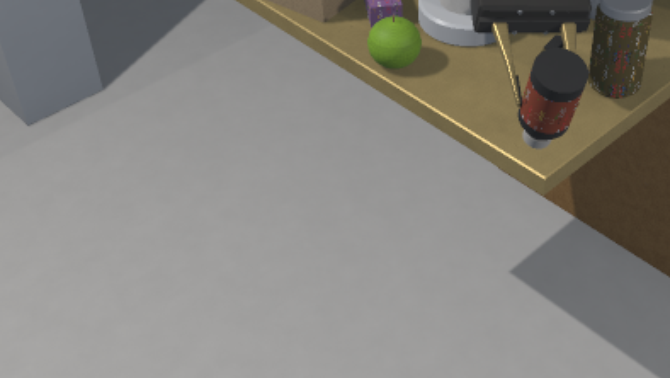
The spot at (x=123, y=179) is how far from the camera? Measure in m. 2.568 m
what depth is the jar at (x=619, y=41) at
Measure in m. 1.147 m
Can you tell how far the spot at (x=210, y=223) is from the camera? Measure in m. 2.431 m
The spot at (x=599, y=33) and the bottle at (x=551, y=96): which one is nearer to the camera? the bottle at (x=551, y=96)
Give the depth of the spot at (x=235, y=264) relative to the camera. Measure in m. 2.328 m
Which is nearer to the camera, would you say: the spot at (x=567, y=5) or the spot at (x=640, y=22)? the spot at (x=567, y=5)
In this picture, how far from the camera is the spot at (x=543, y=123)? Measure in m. 0.920 m
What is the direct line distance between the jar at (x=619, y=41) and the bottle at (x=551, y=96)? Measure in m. 0.317 m
